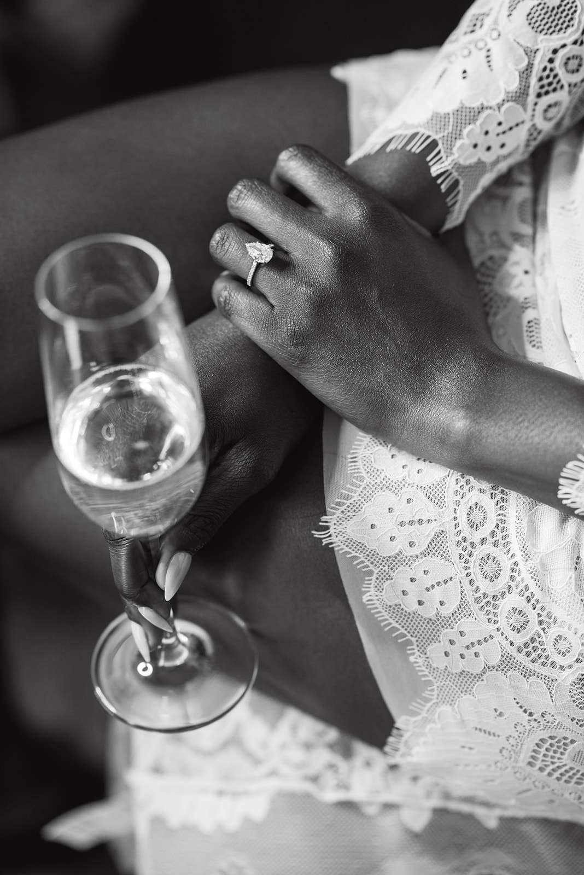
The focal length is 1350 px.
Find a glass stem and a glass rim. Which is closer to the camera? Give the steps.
Glass stem: at (154, 562), depth ≈ 55.5 cm
Glass rim: at (107, 319), depth ≈ 47.4 cm
Comparison: 47.4 < 55.5
Closer: glass rim
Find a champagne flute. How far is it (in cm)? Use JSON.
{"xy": [136, 465], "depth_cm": 48.2}
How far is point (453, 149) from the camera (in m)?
0.587
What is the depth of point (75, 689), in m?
0.747
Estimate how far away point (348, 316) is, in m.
0.548
